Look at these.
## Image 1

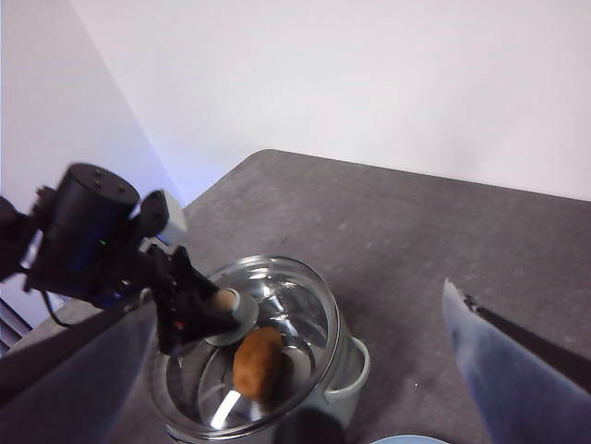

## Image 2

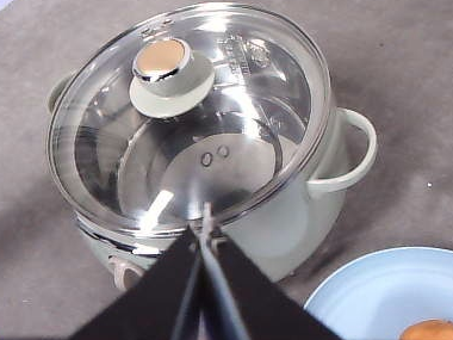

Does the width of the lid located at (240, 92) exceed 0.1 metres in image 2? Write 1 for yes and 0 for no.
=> 1
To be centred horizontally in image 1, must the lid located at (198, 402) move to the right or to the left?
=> Right
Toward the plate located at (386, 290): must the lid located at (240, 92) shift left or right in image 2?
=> Right
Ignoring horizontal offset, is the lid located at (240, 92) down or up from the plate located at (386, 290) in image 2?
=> Up
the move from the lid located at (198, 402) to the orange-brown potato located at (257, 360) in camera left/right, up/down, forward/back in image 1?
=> 0.08 metres right; 0.06 metres up; 0.04 metres back
